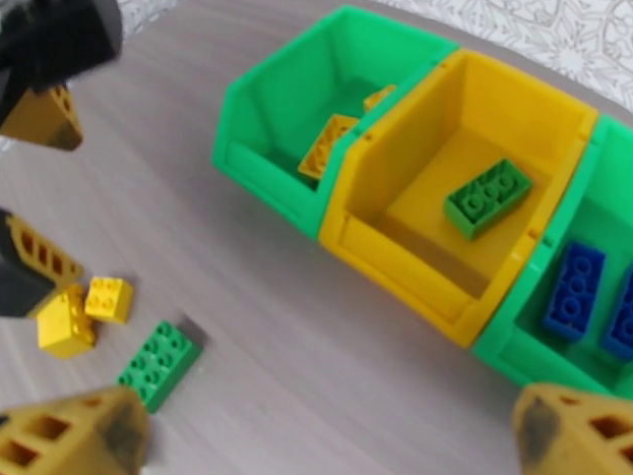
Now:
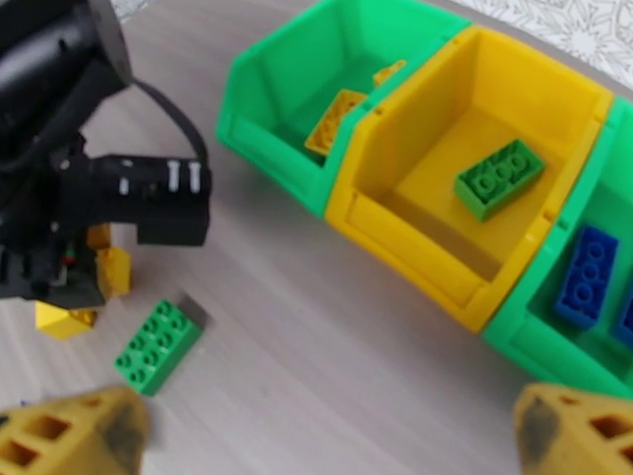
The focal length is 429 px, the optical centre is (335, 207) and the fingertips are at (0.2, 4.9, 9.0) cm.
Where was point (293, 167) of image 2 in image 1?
[286, 191]
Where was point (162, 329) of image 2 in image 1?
[162, 348]
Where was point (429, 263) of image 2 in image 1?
[419, 283]
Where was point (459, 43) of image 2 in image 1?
[447, 67]
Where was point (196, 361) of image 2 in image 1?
[195, 380]
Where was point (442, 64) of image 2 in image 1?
[430, 88]
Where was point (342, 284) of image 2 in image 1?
[336, 304]
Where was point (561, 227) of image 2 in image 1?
[546, 244]
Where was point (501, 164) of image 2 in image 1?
[489, 184]
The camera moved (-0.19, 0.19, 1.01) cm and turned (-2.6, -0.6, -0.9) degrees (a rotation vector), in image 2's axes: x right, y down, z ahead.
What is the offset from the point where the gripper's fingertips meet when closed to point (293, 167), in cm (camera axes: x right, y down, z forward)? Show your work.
Match in image 1: (286, 191)
Lens distortion: small
Without the rotation = (286, 191) rotated by (2.6, 0.6, 0.9) degrees = (291, 171)
Parallax in y = 171 - 167 = 4 px, too small to triangulate
Depth ≈ 28.3 cm
Right of the camera = (x - centre x) * depth / focal length = (293 - 335) * 28.3 / 429 = -2.8 cm
Down from the camera = (y - centre y) * depth / focal length = (167 - 207) * 28.3 / 429 = -2.6 cm
From the fingertips = (right, down, depth) - fingertips = (-2.8, -2.6, 28.3) - (0.2, 4.9, 9.0) = (-3.0, -7.5, 19.3) cm
Between the fingers? no
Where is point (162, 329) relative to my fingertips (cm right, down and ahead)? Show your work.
Match in image 1: (162, 348)
Lens distortion: small
Without the rotation = (162, 348) rotated by (2.6, 0.6, 0.9) degrees = (167, 324)
Parallax in x = 167 - 162 = 5 px, too small to triangulate
Depth ≈ 26.0 cm
Right of the camera ≈ -11.6 cm
Down from the camera ≈ 8.1 cm
From the fingertips = (right, down, depth) - fingertips = (-11.6, 8.1, 26.0) - (0.2, 4.9, 9.0) = (-11.8, 3.2, 17.0) cm
Between the fingers? no
